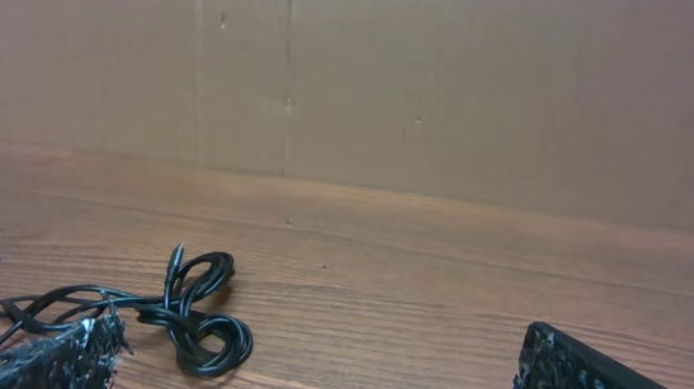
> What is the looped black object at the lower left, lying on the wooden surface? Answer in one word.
Cable
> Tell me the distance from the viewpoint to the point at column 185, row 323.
29.8 centimeters
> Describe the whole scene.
A wood-grain tabletop stretches across the view, with a plain brownish panel standing behind it. A bundled black cable lies on the left side, and most of the rest of the table is bare. Dark, rough-looking gripper tips poke in at the two bottom corners.
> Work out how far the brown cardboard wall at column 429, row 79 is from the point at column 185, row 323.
43.9 centimeters
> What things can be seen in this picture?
A black cable on a wood-grain surface, a plain brownish board behind it, and dark gripper tips at the bottom corners.
